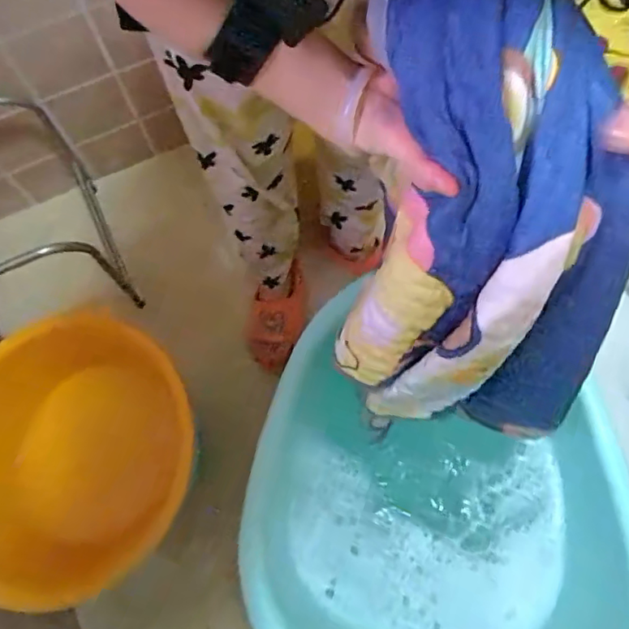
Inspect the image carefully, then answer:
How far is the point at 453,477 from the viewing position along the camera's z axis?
0.80 metres

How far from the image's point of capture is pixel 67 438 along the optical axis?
2.896ft

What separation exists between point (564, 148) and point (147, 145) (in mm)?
1065

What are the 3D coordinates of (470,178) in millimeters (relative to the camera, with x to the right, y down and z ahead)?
(84, -75, 276)

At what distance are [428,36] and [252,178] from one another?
49.4 cm

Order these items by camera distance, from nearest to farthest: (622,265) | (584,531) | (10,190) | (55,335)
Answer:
(622,265) → (584,531) → (55,335) → (10,190)

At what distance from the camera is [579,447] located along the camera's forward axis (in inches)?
31.39

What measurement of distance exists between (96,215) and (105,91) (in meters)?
0.26

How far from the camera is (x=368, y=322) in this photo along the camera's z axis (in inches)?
15.84

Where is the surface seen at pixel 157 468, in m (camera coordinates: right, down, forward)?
(-0.292, 0.274, 1.011)

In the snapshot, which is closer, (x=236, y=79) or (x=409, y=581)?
(x=236, y=79)

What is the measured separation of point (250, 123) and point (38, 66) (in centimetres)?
50.1

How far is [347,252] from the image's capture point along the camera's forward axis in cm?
107.6

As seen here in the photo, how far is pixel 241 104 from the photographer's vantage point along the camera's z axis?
59.8cm

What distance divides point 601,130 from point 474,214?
0.249 ft

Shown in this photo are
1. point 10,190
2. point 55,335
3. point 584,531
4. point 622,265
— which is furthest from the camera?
point 10,190

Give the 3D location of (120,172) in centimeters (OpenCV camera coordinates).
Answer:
(-43.6, -32.3, 112.5)

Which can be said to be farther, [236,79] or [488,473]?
[488,473]

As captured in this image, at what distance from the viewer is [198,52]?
0.33 metres

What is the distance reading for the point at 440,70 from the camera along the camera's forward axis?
265 mm

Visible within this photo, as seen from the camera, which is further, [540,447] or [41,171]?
[41,171]

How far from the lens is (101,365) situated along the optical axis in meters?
0.97

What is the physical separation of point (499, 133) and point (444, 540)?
650 mm
